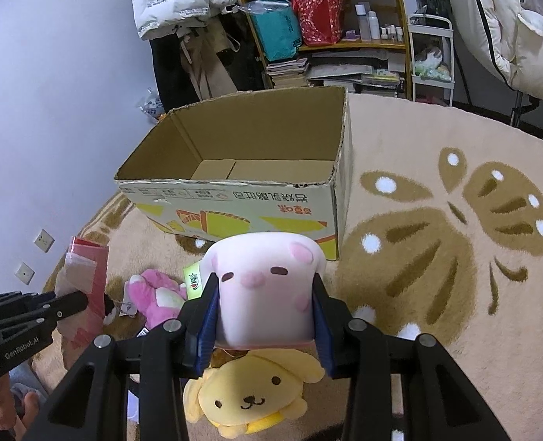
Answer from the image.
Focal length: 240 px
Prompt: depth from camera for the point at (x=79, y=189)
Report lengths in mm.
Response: 907

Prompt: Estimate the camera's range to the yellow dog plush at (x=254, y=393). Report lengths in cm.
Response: 13.8

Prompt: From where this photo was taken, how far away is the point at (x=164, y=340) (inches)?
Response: 2.5

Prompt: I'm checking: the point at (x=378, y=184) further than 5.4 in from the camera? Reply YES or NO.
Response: YES

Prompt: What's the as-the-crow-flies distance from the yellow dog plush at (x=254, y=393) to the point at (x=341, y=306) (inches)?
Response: 4.2

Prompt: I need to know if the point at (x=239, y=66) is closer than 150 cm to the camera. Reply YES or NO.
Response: YES

